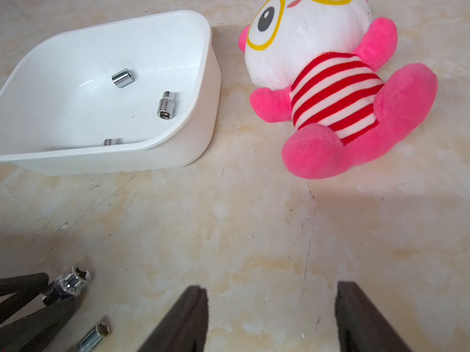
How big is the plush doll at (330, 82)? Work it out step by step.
Physical size ~ 16.5 cm
Opposite edges: (266, 1), (385, 152)
Size in the image = sqrt((385 - 266)**2 + (152 - 1)**2) = 192 px
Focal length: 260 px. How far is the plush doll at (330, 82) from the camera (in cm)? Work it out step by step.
Distance from the camera = focal length * physical size / size in the image = 260 * 16.5 / 192 = 22.3 cm
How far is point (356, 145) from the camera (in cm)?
20.0
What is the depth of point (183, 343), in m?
0.073
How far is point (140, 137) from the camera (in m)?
0.308
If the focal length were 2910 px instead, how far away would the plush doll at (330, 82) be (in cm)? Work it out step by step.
Distance from the camera = focal length * physical size / size in the image = 2910 * 16.5 / 192 = 250.1 cm
